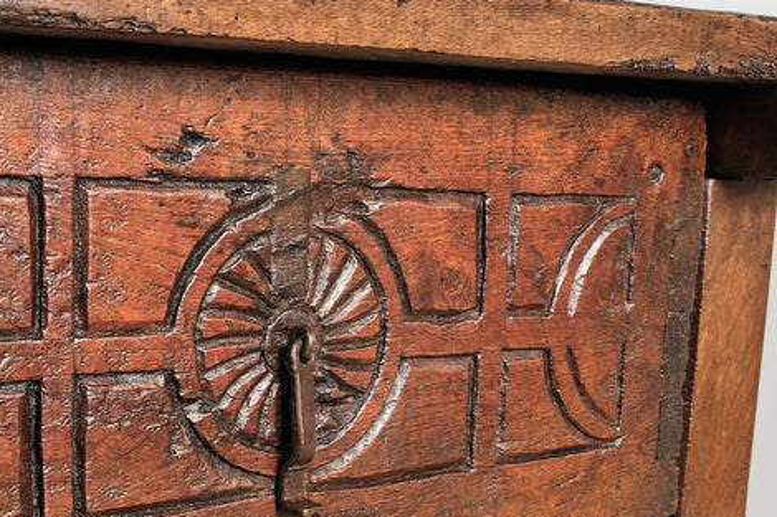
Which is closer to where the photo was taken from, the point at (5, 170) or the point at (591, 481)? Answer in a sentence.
The point at (5, 170) is the nearer one.
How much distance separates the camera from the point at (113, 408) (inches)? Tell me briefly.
Roughly 40.9 inches from the viewpoint.
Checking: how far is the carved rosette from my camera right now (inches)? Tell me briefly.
Looks like 42.5 inches.
